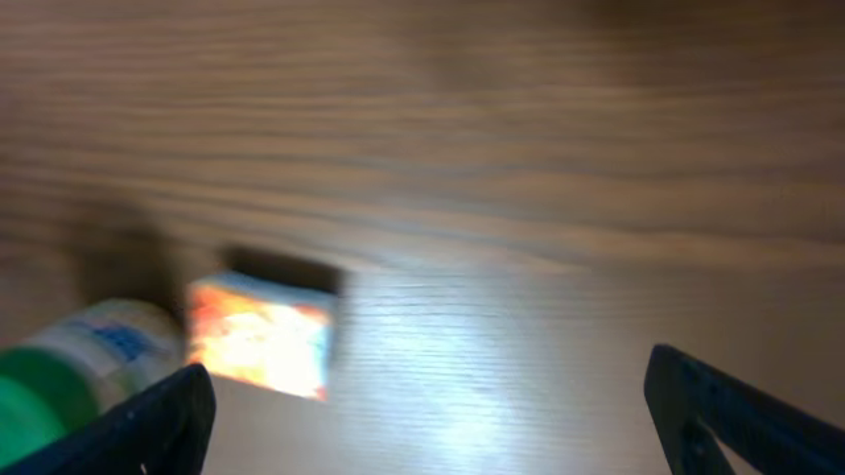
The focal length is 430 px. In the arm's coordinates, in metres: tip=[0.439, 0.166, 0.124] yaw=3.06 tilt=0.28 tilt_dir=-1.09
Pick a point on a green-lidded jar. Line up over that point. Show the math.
Green-lidded jar: pixel (110, 350)
Going straight down, the gripper lands at: (458, 254)
Offset right in the picture ~ -0.168 m
Offset up in the picture ~ -0.044 m
Picture right, in the arm's axes = (cos(yaw), sin(yaw)) = (cos(3.06), sin(3.06)) = (-0.997, 0.082)
Picture up, in the arm's axes = (-sin(yaw), cos(yaw)) = (-0.082, -0.997)
Move = offset right * picture right + offset up * picture up = -0.168 * (-0.997, 0.082) + (-0.044) * (-0.082, -0.997) = (0.171, 0.030) m
New position = tip + move = (0.439, 0.166) + (0.171, 0.030) = (0.610, 0.196) m
Length of the move = sqrt(0.171**2 + 0.030**2) = 0.174 m
Lined up before moving (within 0.02 m)? 0.174 >= 0.02, so no
